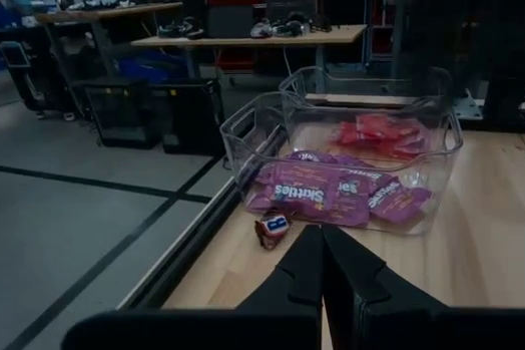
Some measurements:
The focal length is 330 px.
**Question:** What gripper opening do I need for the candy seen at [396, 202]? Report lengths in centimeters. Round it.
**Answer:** 5

